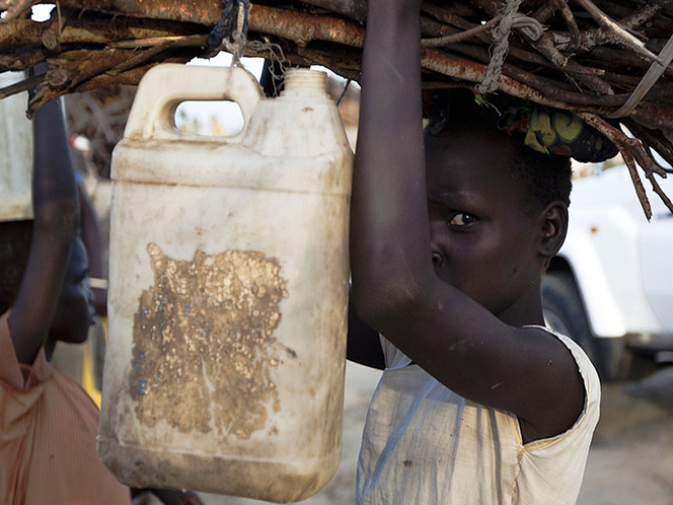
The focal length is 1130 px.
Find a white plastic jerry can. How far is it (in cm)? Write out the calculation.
Position in the image: (227, 289)
Edges: (218, 492), (237, 68)
Size in pixels = √((237 − 218)² + (492 − 68)²) = 424 px
Actual size ≈ 32.6 cm
Distance from the camera = focal length × actual size / size in pixels = 1130 × 32.6 / 424 = 86.9 cm
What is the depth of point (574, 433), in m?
1.072
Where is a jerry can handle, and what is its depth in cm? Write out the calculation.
Position in the image: (184, 88)
Edges: (129, 113), (252, 78)
Size in pixels = √((252 − 129)² + (113 − 78)²) = 128 px
Actual size ≈ 10.2 cm
Distance from the camera = focal length × actual size / size in pixels = 1130 × 10.2 / 128 = 90.0 cm
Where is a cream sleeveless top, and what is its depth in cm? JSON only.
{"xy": [461, 494], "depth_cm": 110.8}
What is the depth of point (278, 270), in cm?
85.8
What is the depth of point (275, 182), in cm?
85.8
